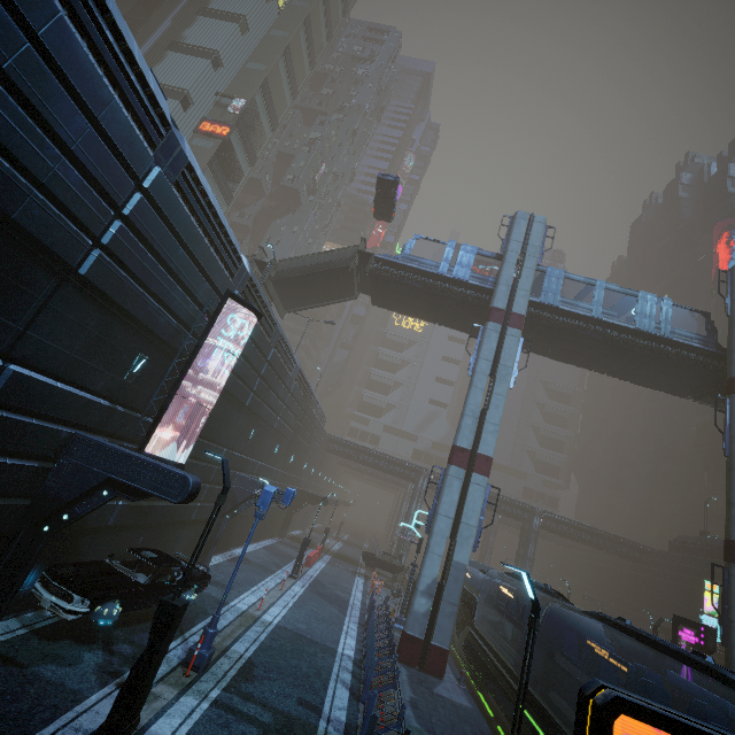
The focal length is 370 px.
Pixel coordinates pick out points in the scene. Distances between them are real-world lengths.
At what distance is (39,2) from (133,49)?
279 centimetres

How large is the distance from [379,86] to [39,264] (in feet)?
253

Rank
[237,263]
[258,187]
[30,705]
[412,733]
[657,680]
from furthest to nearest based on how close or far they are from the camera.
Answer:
[258,187] → [237,263] → [412,733] → [657,680] → [30,705]

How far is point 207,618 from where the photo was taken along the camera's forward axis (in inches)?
546

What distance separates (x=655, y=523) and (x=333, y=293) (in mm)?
67533

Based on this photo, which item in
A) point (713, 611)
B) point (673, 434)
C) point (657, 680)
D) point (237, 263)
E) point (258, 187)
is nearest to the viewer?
point (657, 680)

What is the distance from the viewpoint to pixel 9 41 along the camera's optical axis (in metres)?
6.13

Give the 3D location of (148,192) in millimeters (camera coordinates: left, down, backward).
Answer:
(5758, -4609, -9672)

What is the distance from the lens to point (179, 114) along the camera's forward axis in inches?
1328

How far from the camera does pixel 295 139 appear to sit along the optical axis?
55.6 meters

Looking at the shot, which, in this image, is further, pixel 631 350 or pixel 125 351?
pixel 631 350

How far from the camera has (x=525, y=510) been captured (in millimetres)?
43344

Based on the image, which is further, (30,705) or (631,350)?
(631,350)

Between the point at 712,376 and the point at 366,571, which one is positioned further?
the point at 366,571

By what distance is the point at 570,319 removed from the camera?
23.8m

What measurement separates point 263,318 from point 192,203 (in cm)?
804

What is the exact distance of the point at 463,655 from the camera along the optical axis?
20000mm

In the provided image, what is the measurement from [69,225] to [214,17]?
45.7 metres

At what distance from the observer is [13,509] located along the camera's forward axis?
345 inches

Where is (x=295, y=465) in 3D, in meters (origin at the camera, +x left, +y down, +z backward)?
(6.94, 9.49, -35.53)

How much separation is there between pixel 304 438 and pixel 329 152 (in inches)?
1852

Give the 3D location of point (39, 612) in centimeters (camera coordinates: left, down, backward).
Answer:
(931, 696, -1044)

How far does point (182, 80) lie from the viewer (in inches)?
1344
